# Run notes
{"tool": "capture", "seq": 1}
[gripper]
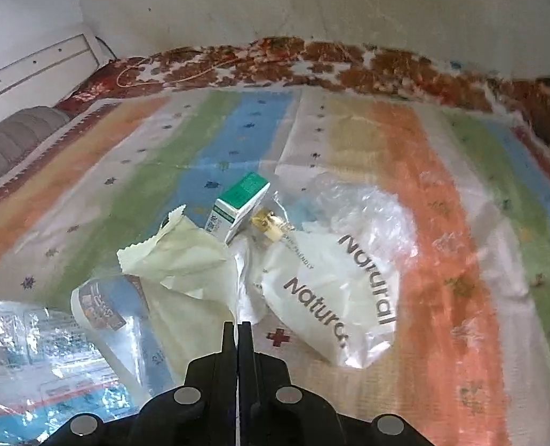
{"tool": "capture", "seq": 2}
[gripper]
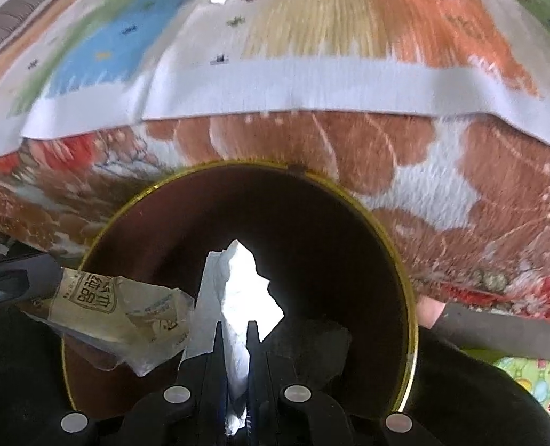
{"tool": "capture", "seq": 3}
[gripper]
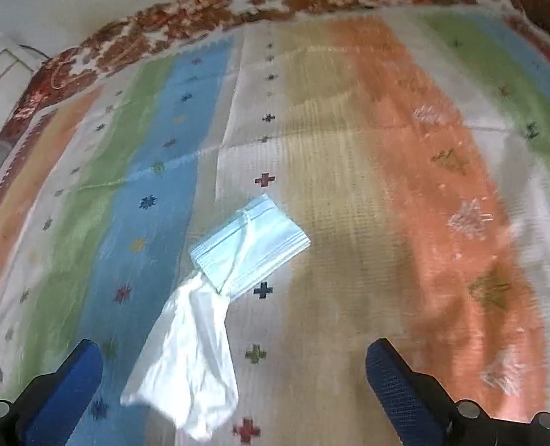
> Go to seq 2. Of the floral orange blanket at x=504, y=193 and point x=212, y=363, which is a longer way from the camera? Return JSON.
{"estimate": "floral orange blanket at x=504, y=193"}
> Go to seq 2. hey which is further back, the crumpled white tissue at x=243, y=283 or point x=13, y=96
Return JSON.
{"estimate": "point x=13, y=96"}
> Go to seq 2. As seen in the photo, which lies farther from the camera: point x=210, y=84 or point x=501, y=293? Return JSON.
{"estimate": "point x=501, y=293"}
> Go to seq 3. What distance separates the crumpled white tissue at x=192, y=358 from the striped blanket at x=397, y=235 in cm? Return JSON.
{"estimate_cm": 19.1}
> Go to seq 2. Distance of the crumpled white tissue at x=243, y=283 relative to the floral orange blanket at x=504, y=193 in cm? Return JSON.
{"estimate_cm": 18.8}
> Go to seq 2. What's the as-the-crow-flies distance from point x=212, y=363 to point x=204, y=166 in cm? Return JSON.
{"estimate_cm": 17.7}
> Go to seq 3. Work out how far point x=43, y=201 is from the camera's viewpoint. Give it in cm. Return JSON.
{"estimate_cm": 45.2}
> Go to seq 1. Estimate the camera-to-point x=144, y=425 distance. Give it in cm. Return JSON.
{"estimate_cm": 5.8}
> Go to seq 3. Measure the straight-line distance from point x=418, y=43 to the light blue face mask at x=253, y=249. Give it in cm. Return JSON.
{"estimate_cm": 47.0}
